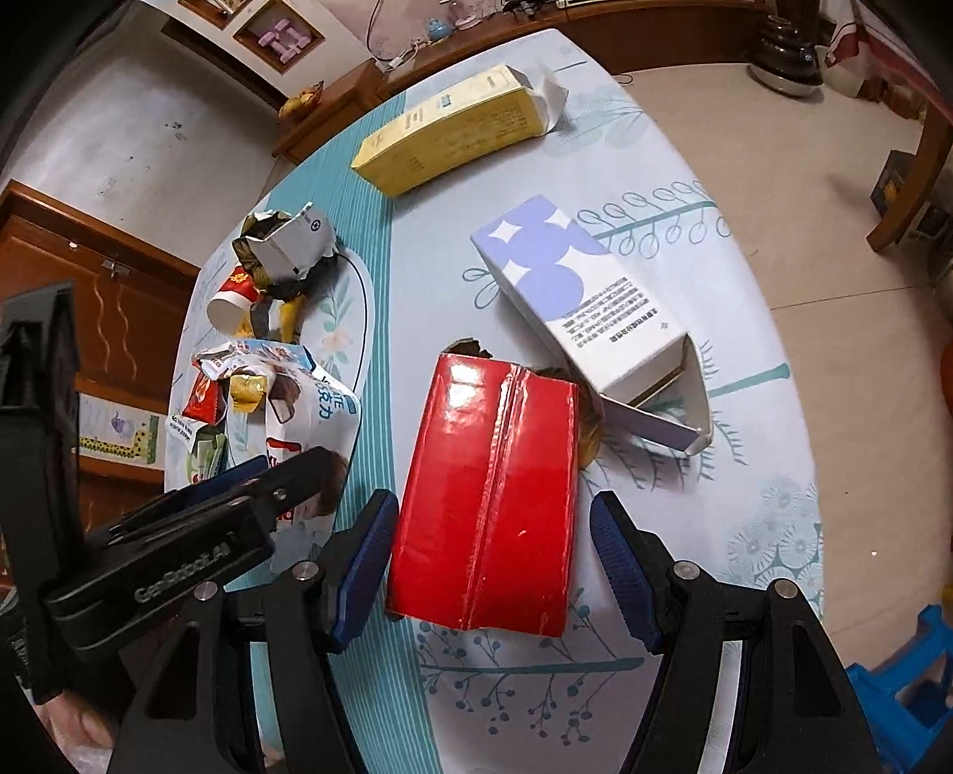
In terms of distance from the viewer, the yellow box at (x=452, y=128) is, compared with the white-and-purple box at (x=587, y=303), farther.
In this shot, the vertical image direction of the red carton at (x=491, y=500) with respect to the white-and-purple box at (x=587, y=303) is down.
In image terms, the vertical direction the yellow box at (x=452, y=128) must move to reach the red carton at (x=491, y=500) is down.
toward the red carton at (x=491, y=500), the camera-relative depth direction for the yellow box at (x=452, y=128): closer
